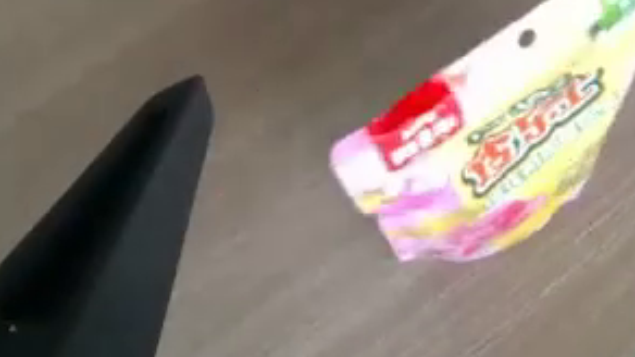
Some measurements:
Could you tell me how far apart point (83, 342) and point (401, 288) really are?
Just about 0.369 metres.
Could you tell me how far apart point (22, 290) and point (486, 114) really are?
Just about 0.213 metres.
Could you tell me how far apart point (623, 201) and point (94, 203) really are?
Just about 0.407 metres.
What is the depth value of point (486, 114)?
Point (486, 114) sits about 0.270 metres away.
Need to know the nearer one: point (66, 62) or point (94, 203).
Point (94, 203) sits closer.
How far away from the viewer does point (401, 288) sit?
About 0.439 metres.
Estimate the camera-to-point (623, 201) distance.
It's roughly 0.435 metres from the lens.
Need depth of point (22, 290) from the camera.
Around 0.084 metres.
